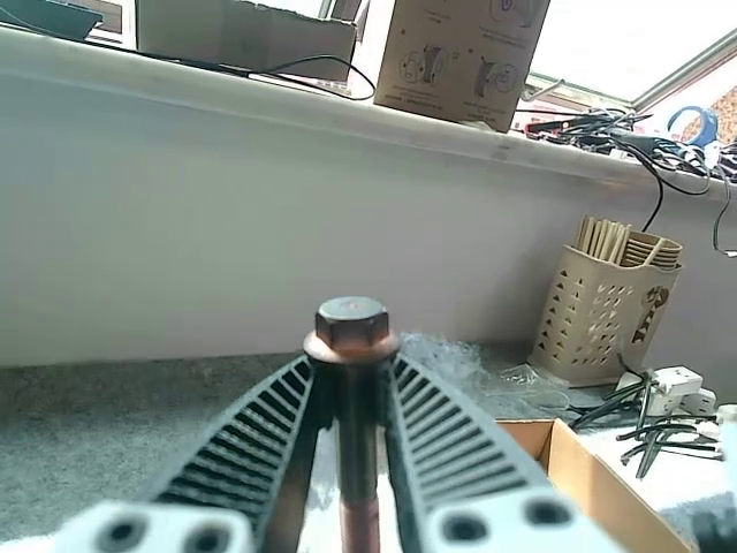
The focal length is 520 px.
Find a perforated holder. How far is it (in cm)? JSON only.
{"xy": [605, 305], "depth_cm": 59.7}
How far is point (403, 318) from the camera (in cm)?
62.0
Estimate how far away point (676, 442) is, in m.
0.54
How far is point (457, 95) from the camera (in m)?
0.58
